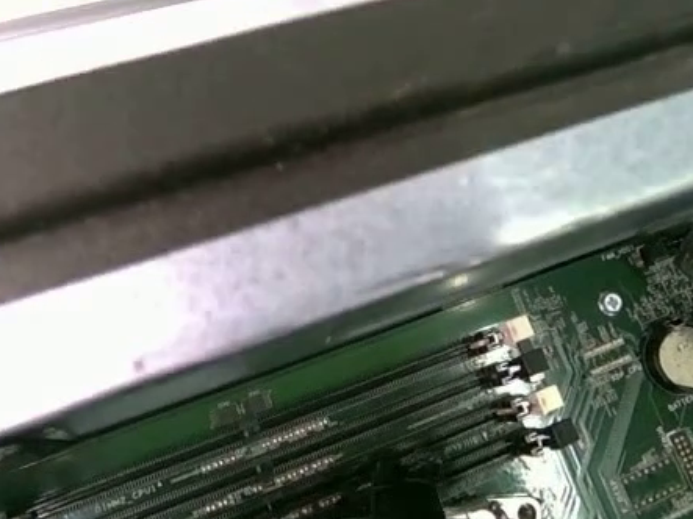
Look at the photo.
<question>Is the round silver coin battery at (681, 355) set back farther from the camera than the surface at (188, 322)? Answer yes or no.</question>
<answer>Yes.</answer>
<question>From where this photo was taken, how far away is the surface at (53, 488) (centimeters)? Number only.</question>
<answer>17</answer>
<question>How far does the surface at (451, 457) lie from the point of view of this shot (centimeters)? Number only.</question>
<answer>18</answer>
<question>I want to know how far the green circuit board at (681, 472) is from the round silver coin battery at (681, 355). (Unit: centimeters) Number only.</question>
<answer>4</answer>
